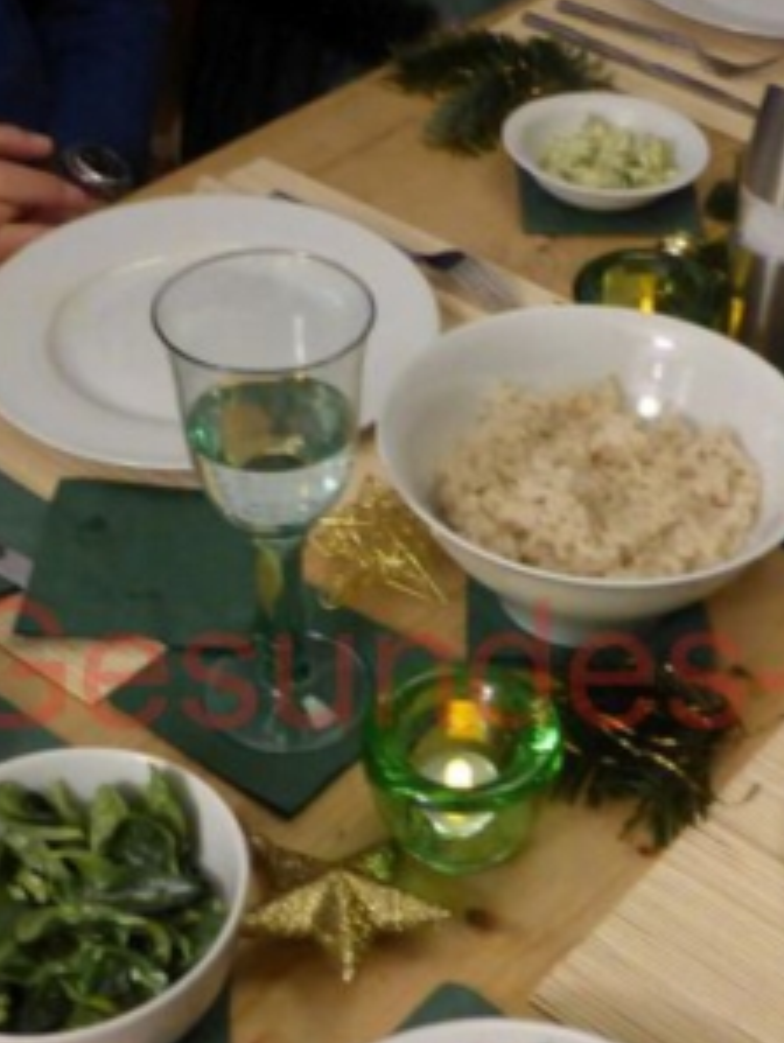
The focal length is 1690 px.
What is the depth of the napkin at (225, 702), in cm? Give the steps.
Opposite edges: (171, 645), (354, 766)
Real size ~ 10.7 cm
Apparent size = sqrt((354 - 171)**2 + (766 - 645)**2) = 219 px
Distance from the camera = focal length * real size / apparent size = 1690 * 10.7 / 219 = 82.6 cm
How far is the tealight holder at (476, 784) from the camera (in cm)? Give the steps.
Opposite edges: (463, 666), (463, 877)
Real size ~ 9.4 cm
Apparent size = 877 - 666 = 211 px
Distance from the camera = focal length * real size / apparent size = 1690 * 9.4 / 211 = 75.3 cm
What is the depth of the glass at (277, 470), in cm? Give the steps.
Opposite edges: (233, 250), (334, 739)
Real size ~ 22.0 cm
Apparent size = sqrt((334 - 233)**2 + (739 - 250)**2) = 499 px
Distance from the camera = focal length * real size / apparent size = 1690 * 22.0 / 499 = 74.5 cm
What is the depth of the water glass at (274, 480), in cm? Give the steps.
Opposite edges: (261, 247), (261, 748)
Real size ~ 22.1 cm
Apparent size = 748 - 247 = 501 px
Distance from the camera = focal length * real size / apparent size = 1690 * 22.1 / 501 = 74.5 cm
